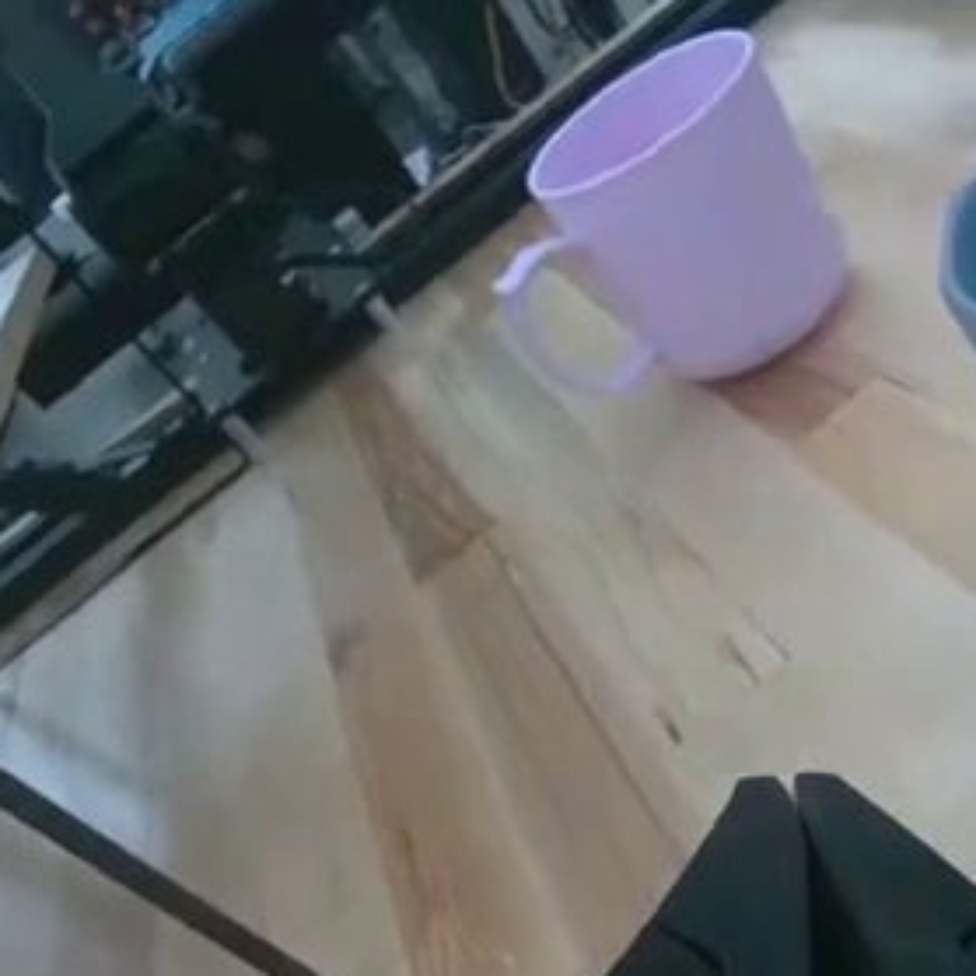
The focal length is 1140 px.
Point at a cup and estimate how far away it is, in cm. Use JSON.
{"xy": [669, 180], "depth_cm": 34.6}
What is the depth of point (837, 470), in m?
0.345
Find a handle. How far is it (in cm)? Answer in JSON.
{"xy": [606, 386], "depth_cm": 45.7}
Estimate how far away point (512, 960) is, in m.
0.285
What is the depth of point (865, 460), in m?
0.340
